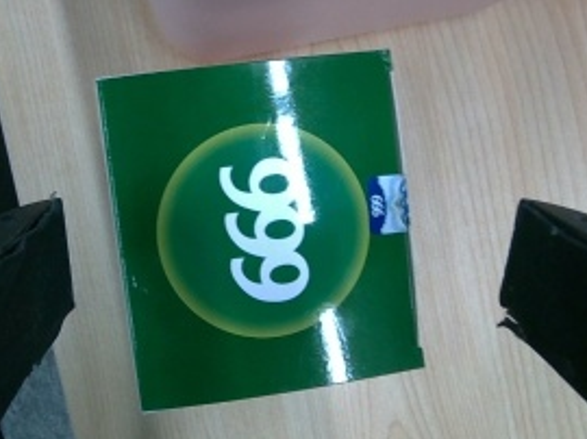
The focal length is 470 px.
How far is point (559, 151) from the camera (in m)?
0.213
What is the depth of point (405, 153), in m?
0.206
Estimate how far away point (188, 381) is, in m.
0.121
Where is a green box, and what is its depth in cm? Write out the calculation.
Location: (255, 151)
Opposite edges: (242, 63), (284, 389)
Apparent size = √((284 − 242)² + (389 − 63)²) = 329 px
True size ≈ 8.5 cm
Depth = focal length × true size / apparent size = 470 × 8.5 / 329 = 12.1 cm
